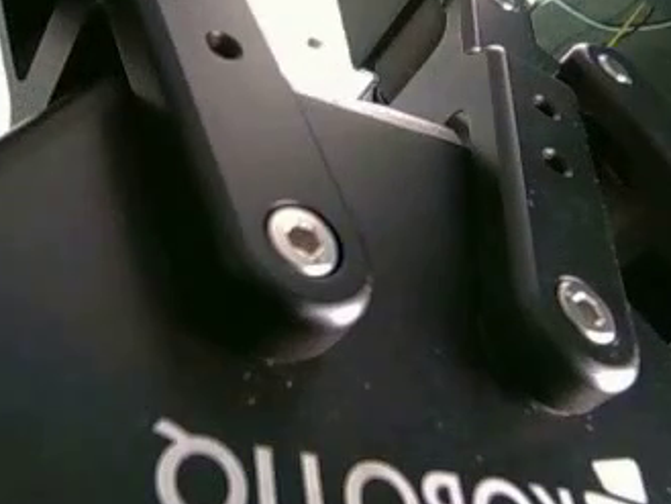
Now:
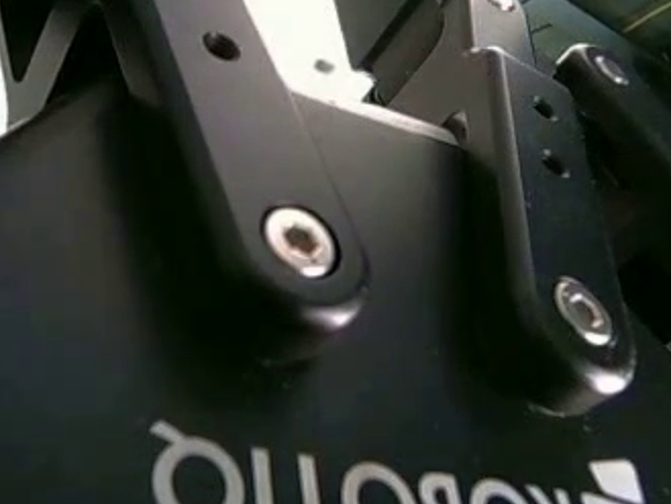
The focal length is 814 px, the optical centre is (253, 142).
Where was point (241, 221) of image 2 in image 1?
on the gripper
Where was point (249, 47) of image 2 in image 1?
on the gripper
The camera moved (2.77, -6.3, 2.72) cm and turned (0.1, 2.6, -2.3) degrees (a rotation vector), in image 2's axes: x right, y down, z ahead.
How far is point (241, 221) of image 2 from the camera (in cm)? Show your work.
Match in image 1: it moves with the camera, so can't triangulate
Depth ~ 6.9 cm
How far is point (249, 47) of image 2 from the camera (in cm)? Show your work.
Match in image 1: it moves with the camera, so can't triangulate
Depth ~ 8.8 cm
